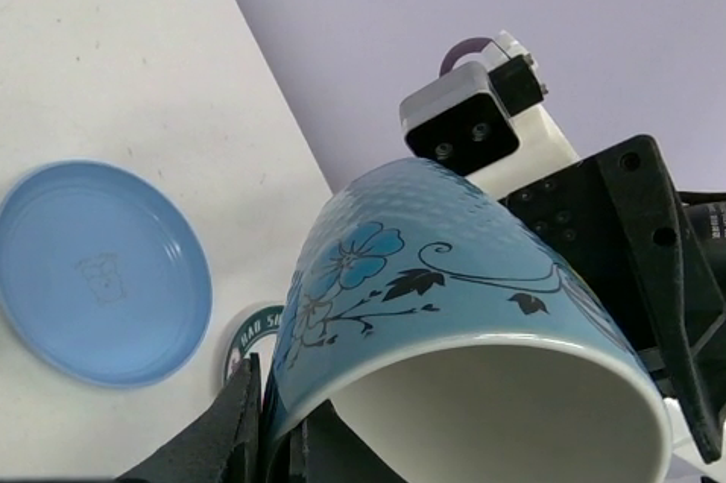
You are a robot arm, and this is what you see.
**Question:** To put the light-blue plate located at (102, 281) dead centre, is aiming the camera a bit more to the right the correct fix?
(a) no (b) yes
**Answer:** a

**Question:** Moving sideways at a steady speed, the light-blue plate located at (102, 281) would exit the picture quickest by heading which way, left or right?
(a) left (b) right
**Answer:** a

